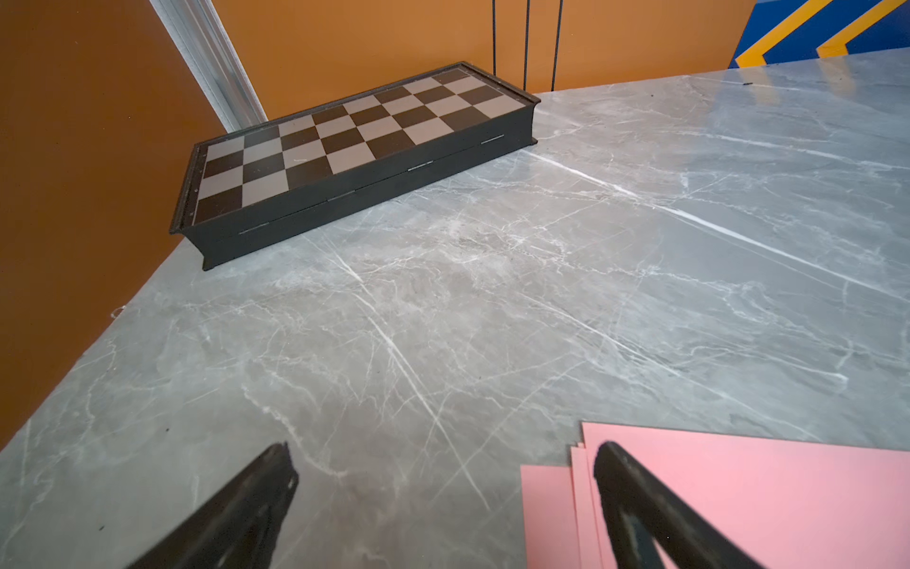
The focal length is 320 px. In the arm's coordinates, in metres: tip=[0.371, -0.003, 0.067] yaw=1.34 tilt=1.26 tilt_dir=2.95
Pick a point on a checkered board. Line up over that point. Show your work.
Checkered board: at (267, 162)
Spot straight below the gripper: (460, 504)
Error right in the picture ≈ -0.158 m
Error up in the picture ≈ 0.233 m
Picture right, in the arm's axes = (cos(yaw), sin(yaw)) = (cos(1.34), sin(1.34)) = (0.229, 0.973)
Picture up, in the arm's axes = (-sin(yaw), cos(yaw)) = (-0.973, 0.229)
Move = error right · picture right + error up · picture up = -0.158 · (0.229, 0.973) + 0.233 · (-0.973, 0.229) = (-0.263, -0.100) m
Target = tip + move = (0.371, -0.003) + (-0.263, -0.100) = (0.108, -0.103) m
Distance to move = √((-0.263)² + (-0.100)²) = 0.281 m
Lined up before moving (within 0.02 m)? 0.281 ≥ 0.02, so no
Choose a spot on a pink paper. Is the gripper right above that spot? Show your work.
Pink paper: at (551, 534)
Spot straight below the gripper: (460, 504)
Error right in the picture ≈ 0.034 m
Error up in the picture ≈ -0.010 m
Picture right, in the arm's axes = (cos(yaw), sin(yaw)) = (cos(1.34), sin(1.34)) = (0.229, 0.973)
Picture up, in the arm's axes = (-sin(yaw), cos(yaw)) = (-0.973, 0.229)
Move = error right · picture right + error up · picture up = 0.034 · (0.229, 0.973) + (-0.010) · (-0.973, 0.229) = (0.018, 0.031) m
Target = tip + move = (0.371, -0.003) + (0.018, 0.031) = (0.389, 0.028) m
Distance to move = √(0.018² + 0.031²) = 0.036 m
Lined up (within 0.02 m)? 0.036 ≥ 0.02, so no
